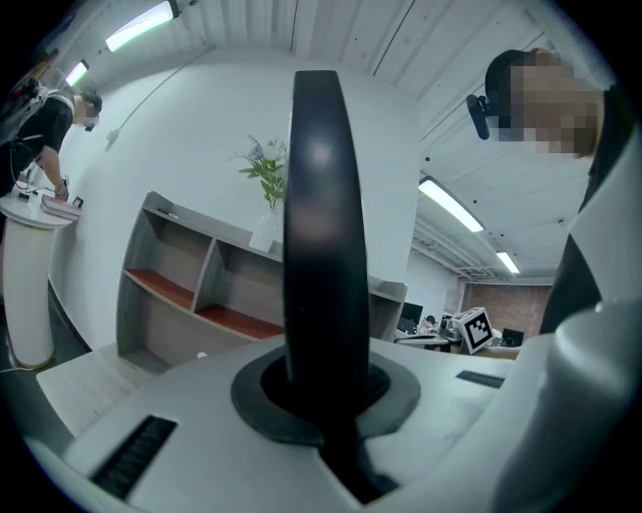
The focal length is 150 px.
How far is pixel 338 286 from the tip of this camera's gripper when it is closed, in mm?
71

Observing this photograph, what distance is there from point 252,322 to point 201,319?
0.152 m

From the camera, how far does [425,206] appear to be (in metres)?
2.121

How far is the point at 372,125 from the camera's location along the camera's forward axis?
639 mm

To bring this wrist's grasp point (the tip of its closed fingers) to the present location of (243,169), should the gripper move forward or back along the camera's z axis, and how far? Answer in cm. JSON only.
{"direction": "forward", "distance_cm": 24.6}

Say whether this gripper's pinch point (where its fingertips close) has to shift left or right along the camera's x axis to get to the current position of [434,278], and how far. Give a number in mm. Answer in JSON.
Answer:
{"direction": "right", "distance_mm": 3025}

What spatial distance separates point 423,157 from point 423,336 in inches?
80.43

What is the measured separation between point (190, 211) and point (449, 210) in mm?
2268

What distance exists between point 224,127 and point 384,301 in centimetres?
99.4

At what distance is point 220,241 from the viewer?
363 millimetres

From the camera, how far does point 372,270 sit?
559 mm

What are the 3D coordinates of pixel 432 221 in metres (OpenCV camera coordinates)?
(2.073, -0.638, 2.387)

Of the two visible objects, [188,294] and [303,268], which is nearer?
[303,268]

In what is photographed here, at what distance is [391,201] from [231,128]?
793 millimetres

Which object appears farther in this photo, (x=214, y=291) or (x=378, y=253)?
(x=378, y=253)

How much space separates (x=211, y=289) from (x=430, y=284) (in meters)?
4.432

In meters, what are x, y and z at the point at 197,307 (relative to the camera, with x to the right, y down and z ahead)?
(-0.328, 0.135, 0.328)

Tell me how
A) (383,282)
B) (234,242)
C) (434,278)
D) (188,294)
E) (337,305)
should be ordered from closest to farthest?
1. (337,305)
2. (234,242)
3. (188,294)
4. (383,282)
5. (434,278)

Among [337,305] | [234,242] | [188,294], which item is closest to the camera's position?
[337,305]

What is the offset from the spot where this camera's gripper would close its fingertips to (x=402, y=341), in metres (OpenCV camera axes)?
(0.163, 0.123, 0.158)

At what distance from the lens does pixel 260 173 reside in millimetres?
350

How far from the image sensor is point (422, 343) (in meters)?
0.237

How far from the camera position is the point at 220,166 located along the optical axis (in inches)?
18.98

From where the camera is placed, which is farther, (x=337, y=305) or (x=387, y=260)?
(x=387, y=260)

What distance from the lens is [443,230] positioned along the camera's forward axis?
246.8cm

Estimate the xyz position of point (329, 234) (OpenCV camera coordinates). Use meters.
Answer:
(0.003, -0.008, 0.056)

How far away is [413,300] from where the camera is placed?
3.260 m
